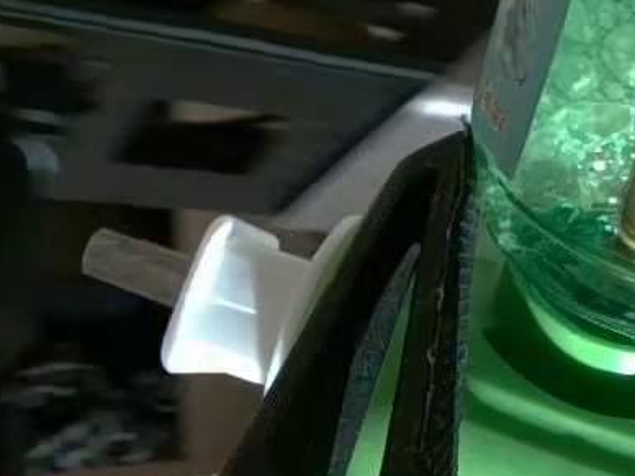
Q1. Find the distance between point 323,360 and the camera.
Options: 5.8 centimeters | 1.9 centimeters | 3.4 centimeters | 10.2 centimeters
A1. 10.2 centimeters

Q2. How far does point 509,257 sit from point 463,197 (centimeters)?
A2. 0.9 centimeters

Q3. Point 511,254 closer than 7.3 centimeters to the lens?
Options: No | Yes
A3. No

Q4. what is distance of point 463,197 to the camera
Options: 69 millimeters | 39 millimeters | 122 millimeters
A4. 122 millimeters

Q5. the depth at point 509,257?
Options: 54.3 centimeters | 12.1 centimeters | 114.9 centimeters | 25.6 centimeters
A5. 12.1 centimeters

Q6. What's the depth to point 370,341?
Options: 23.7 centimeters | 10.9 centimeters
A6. 10.9 centimeters

